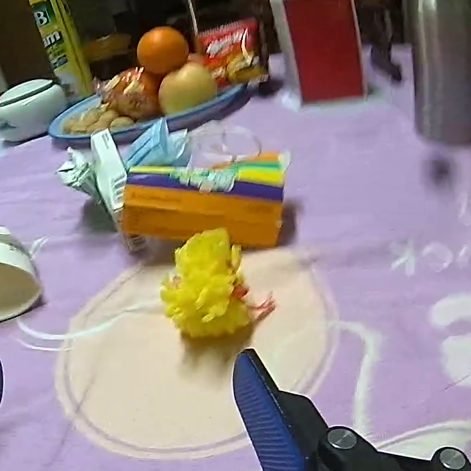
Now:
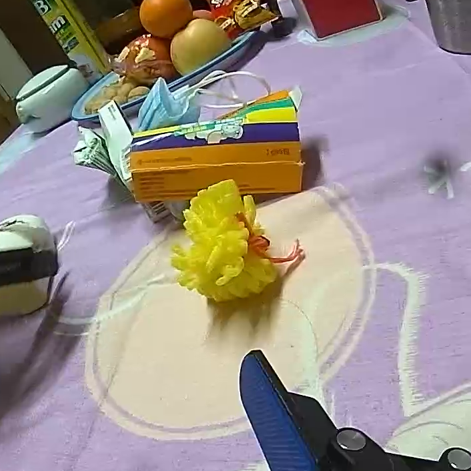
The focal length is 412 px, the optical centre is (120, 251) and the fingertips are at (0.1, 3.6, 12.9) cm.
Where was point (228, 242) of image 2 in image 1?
[217, 284]
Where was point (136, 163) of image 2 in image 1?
[129, 195]
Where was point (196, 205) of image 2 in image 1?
[190, 247]
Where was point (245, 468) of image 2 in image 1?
out of view
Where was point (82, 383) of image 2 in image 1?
[53, 396]
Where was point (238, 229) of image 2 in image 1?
[226, 274]
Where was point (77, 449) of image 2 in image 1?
[48, 459]
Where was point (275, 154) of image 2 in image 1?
[257, 210]
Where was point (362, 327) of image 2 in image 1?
[323, 375]
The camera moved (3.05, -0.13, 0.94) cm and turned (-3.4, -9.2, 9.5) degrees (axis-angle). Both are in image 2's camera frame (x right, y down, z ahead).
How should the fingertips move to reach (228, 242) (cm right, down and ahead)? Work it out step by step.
In image 1: (217, 284)
Lens distortion: small
With the camera's turn undone = (217, 284) rotated by (3.4, 9.2, -9.5) degrees = (292, 238)
Shift in x = 292 - 228 = 64 px
Pixels from centre = 292 - 120 = 172 px
Depth = (focal length × move right - pixels from centre × move ahead) / shift = (412 × 3.05 - 172 × 0.94) / 64 = (1256.6 - 161.68) / 64 = 1094.92 / 64 = 17.1 cm
Right of the camera = (x - centre x) × depth / focal length = (228 - 120) × 17.1 / 412 = 4.5 cm
Down from the camera = (y - centre y) × depth / focal length = (242 - 251) × 17.1 / 412 = -0.4 cm
Offset = (right, down, depth) - fingertips = (4.5, -0.4, 17.1) - (0.1, 3.6, 12.9) = (4.4, -4.0, 4.2) cm
Would closing now pinch that exact spot? no
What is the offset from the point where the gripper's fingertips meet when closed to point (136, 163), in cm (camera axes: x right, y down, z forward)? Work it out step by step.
In image 1: (129, 195)
Lens distortion: small
With the camera's turn undone = (129, 195) rotated by (3.4, 9.2, -9.5) degrees = (184, 163)
Shift in x = 184 - 136 = 48 px
Pixels from centre = 184 - 120 = 64 px
Depth = (focal length × move right - pixels from centre × move ahead) / shift = (412 × 3.05 - 64 × 0.94) / 48 = (1256.6 - 60.16) / 48 = 1196.44 / 48 = 24.9 cm
Right of the camera ≈ 1.0 cm
Down from the camera ≈ -5.5 cm
Offset = (right, down, depth) - fingertips = (1.0, -5.5, 24.9) - (0.1, 3.6, 12.9) = (0.9, -9.1, 12.0) cm
Would closing now pinch that exact spot? no
